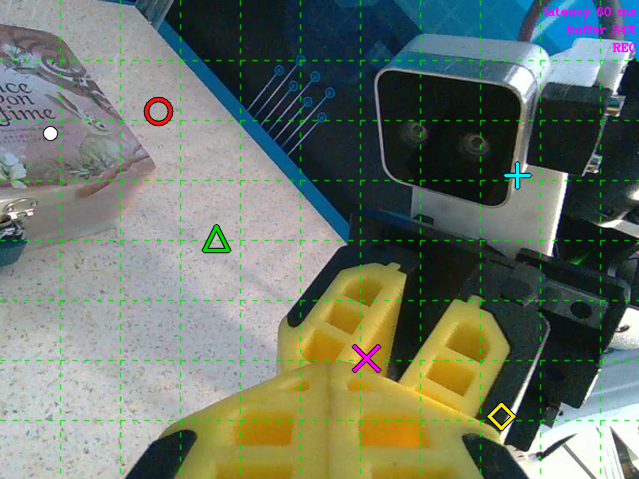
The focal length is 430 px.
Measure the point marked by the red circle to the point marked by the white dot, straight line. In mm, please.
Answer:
Measured point to point, the point marked by the red circle and the point marked by the white dot are 269 millimeters apart.
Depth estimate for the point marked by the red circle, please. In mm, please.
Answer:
The point marked by the red circle has a depth from the camera of 581 millimeters.
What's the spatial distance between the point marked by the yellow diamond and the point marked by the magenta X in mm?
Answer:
The point marked by the yellow diamond and the point marked by the magenta X are 38 millimeters apart.
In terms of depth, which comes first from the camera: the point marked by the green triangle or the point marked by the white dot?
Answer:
Comparing the point marked by the green triangle and the point marked by the white dot, the smaller distance from the camera belongs to the point marked by the white dot.
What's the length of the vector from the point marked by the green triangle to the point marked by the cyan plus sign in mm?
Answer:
The real-world distance between the point marked by the green triangle and the point marked by the cyan plus sign is approximately 426 millimeters.
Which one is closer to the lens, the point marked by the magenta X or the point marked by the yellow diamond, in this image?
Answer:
Between the point marked by the magenta X and the point marked by the yellow diamond, the lens is nearest to the point marked by the yellow diamond.
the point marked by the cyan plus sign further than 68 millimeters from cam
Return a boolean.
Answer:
True
